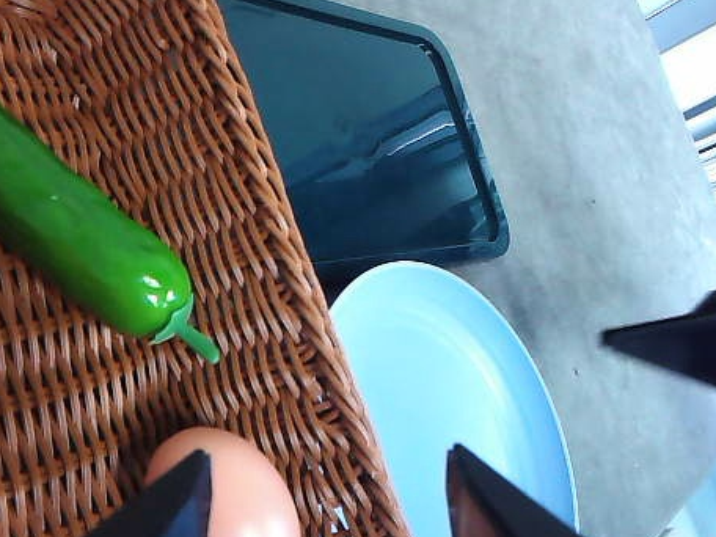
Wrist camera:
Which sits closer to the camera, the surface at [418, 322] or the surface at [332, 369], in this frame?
surface at [332, 369]
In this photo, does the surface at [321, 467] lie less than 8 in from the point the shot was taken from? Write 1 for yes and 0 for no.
0
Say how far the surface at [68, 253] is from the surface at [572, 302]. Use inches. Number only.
16.1
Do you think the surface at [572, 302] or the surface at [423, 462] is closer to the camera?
surface at [423, 462]
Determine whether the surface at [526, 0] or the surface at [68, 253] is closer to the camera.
surface at [68, 253]
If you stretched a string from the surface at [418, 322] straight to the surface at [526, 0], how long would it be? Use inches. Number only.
16.4
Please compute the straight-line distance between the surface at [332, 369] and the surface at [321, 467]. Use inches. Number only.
1.4
